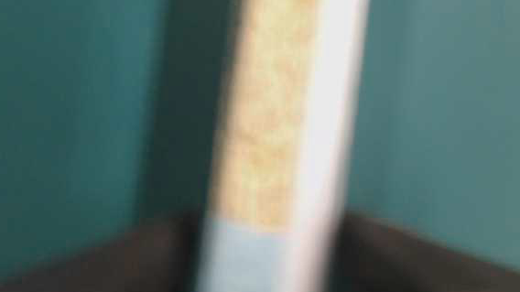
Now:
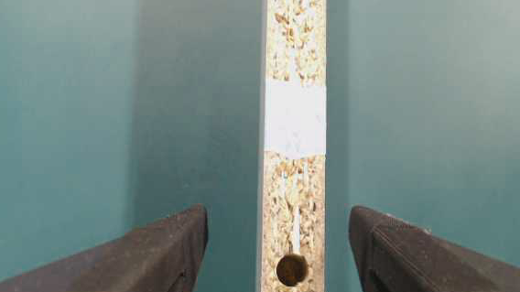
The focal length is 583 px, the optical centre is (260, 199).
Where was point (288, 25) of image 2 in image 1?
moved
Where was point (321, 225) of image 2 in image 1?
moved
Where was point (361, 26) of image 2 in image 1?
out of view
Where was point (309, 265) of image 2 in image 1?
moved
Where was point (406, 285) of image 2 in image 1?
on the gripper
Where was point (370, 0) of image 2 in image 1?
out of view
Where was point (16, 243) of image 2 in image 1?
out of view
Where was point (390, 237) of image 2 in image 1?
on the gripper
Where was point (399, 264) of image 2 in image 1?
on the gripper
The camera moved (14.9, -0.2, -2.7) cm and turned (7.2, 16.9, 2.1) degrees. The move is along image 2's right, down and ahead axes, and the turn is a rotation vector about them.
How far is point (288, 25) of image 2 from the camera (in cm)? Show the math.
Match in image 1: it moved, so can't triangulate
Depth ≈ 13.6 cm
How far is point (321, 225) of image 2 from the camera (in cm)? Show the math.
Match in image 1: it moved, so can't triangulate
Depth ≈ 13.0 cm
